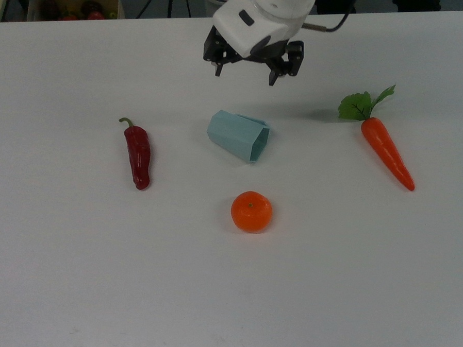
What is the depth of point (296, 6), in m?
0.556
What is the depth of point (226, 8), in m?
0.573
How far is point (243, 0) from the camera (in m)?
0.575
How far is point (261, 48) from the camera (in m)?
0.644
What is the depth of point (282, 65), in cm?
74.9
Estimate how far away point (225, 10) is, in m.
0.573
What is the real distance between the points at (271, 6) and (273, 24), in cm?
2.4
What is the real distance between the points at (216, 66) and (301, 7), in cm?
22.3
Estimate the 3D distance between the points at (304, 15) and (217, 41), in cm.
15.0
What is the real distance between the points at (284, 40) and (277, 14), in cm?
7.7
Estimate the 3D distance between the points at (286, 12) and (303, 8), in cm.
2.3
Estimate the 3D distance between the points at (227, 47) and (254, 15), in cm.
15.1
